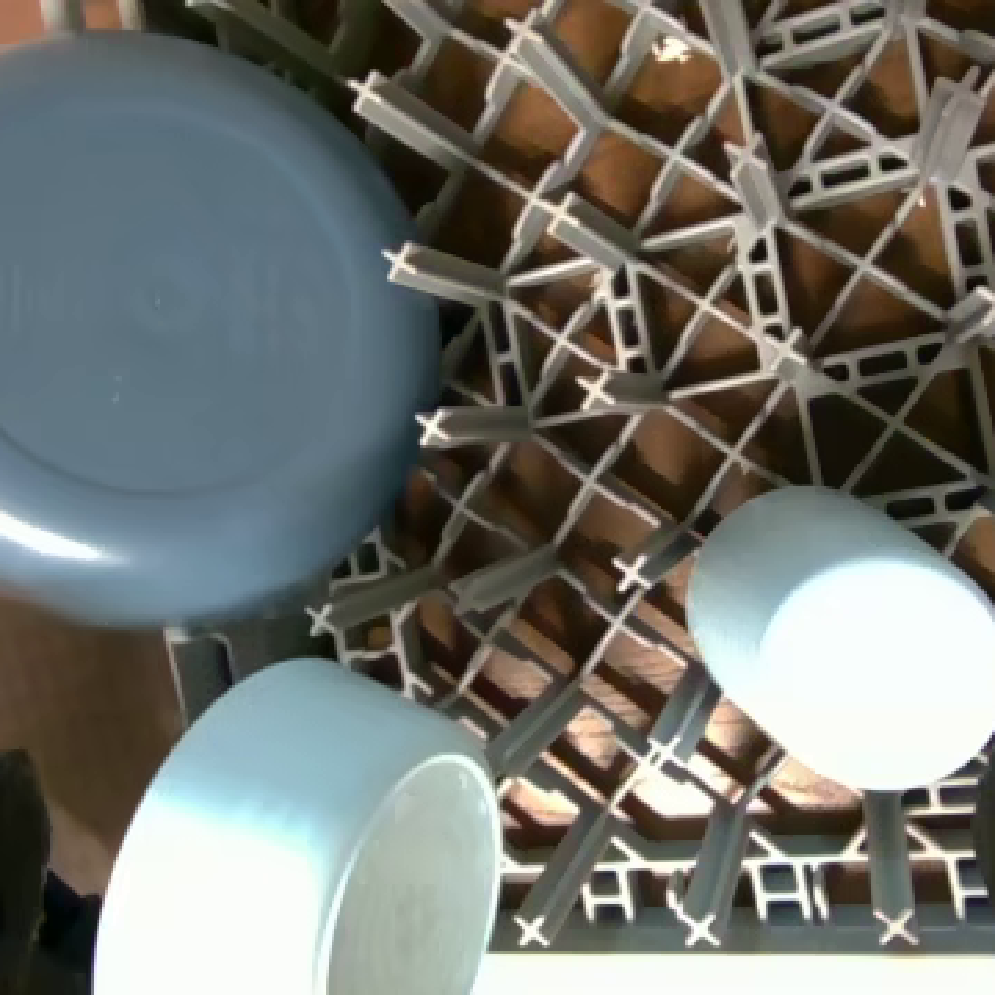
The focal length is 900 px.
I need to move sideways to line up with the grey lattice dishwasher rack @ (659, 894), and the move is 5.4 cm to the right.
Along the gripper's pointing direction, the grey lattice dishwasher rack @ (659, 894) lies ahead of the fingertips by 18.4 cm.
